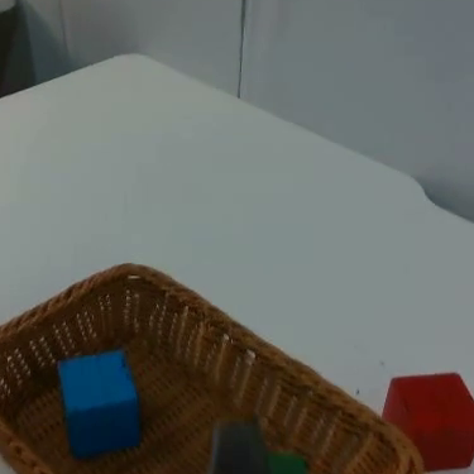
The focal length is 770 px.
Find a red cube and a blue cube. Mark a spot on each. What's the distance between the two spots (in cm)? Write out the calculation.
Red cube: at (431, 407), depth ≈ 52.6 cm
Blue cube: at (99, 395), depth ≈ 52.7 cm
Offset in the image plane ≈ 22.6 cm
Depth offset = 52.7 − 52.6 = 0.1 cm
Straight-line distance = √(offset in the image plane² + depth offset²) = √(22.6² + 0.1²) = 22.6 cm
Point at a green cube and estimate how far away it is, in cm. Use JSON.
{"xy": [287, 468], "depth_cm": 47.4}
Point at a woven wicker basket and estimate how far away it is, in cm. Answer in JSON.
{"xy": [204, 370], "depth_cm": 59.6}
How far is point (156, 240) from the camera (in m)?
0.763
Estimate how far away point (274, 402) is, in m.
0.552
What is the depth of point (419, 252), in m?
0.742
